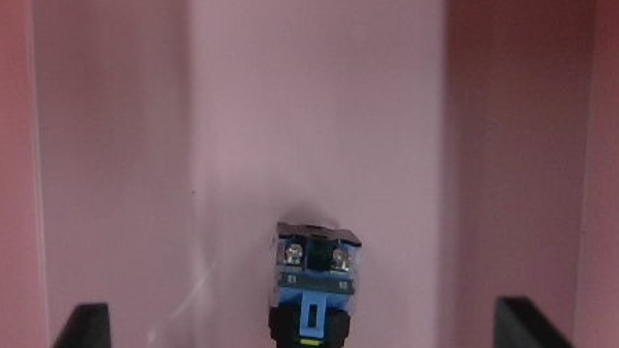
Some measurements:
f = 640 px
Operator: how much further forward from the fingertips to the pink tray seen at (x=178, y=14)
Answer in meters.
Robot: 0.09 meters.
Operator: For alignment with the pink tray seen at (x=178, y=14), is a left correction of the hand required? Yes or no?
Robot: Yes.
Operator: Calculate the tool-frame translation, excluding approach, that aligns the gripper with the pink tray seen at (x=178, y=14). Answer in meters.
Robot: Left: 0.04 meters / up: 0.08 meters.
